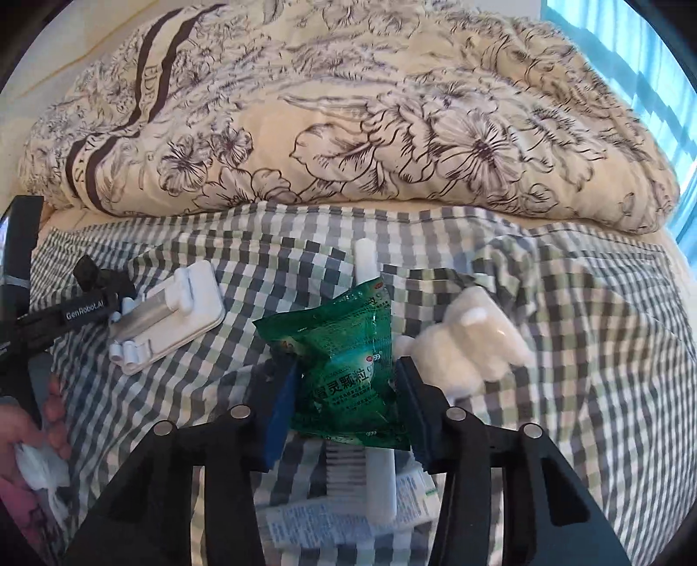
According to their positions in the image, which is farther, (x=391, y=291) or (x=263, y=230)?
(x=263, y=230)

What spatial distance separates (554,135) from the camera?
16.9cm

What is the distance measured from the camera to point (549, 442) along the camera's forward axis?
0.06 meters

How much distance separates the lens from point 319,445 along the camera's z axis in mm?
122

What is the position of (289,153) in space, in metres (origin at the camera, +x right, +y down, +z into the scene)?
(-0.048, -0.113, 0.196)

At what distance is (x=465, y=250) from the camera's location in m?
0.18

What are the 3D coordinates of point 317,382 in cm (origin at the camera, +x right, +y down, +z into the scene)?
(-1.3, 3.8, 10.9)

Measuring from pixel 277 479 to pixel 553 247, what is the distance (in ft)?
0.71

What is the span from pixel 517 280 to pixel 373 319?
93 mm

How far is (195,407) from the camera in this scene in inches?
5.34

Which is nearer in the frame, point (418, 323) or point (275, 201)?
point (418, 323)

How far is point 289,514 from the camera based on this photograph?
98mm

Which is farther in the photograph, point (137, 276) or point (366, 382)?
point (137, 276)

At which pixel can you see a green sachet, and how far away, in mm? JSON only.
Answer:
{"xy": [344, 362], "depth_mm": 110}

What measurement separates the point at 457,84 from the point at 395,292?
0.772ft

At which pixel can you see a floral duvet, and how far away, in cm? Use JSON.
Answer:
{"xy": [348, 112], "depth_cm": 18.3}

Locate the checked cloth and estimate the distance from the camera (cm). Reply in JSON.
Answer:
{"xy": [567, 348], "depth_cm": 12.9}

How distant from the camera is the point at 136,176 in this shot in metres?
0.21

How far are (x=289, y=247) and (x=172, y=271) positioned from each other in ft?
0.37

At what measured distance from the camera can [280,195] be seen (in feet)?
0.71
